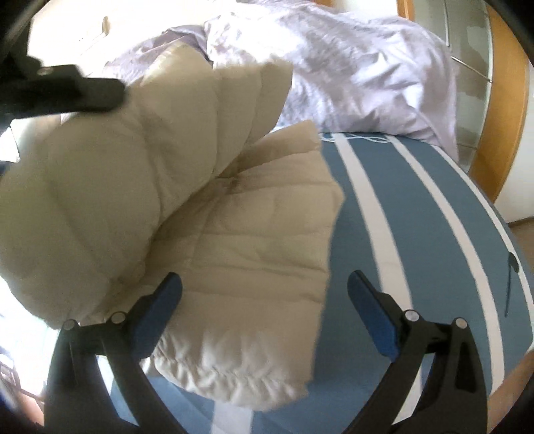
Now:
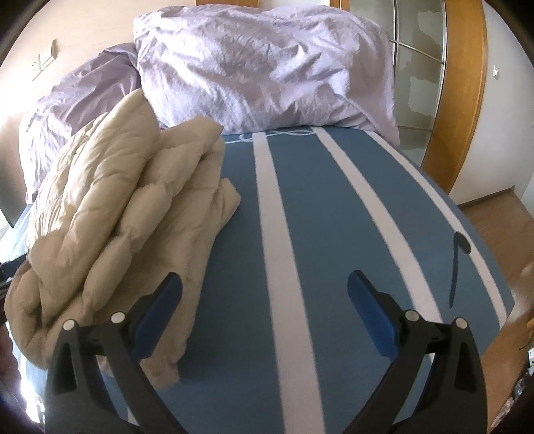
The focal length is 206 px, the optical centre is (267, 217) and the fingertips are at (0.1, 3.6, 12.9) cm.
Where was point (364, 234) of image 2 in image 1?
[450, 246]
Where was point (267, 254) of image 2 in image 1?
[378, 261]
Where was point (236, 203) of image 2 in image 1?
[343, 204]
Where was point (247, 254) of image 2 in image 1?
[361, 258]
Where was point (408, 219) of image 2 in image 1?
[477, 236]
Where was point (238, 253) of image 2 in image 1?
[352, 257]
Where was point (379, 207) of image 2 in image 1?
[457, 222]
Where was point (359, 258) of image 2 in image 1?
[449, 268]
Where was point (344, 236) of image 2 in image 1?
[436, 247]
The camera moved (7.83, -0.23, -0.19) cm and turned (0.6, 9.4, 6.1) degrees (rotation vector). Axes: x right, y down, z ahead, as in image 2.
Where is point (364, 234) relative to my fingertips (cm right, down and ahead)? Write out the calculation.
Match in image 1: (450, 246)
Lens distortion: too large to triangulate
Depth ≈ 19.2 cm
Right of the camera ≈ 9.9 cm
Down from the camera ≈ 1.7 cm
Offset = (right, down, depth) − fingertips = (9.9, 1.7, 19.2) − (0.1, 3.6, 12.9) = (9.8, -1.9, 6.3) cm
Between the fingers? no
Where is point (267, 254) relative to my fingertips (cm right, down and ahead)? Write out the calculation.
Match in image 1: (378, 261)
Lens distortion: too large to triangulate
Depth ≈ 18.4 cm
Right of the camera = (x − centre x) × depth / focal length = (267 − 267) × 18.4 / 206 = 0.0 cm
Down from the camera = (y − centre y) × depth / focal length = (254 − 217) × 18.4 / 206 = 3.3 cm
Offset = (right, down, depth) − fingertips = (0.0, 3.3, 18.4) − (0.1, 3.6, 12.9) = (-0.1, -0.3, 5.5) cm
Between the fingers? no
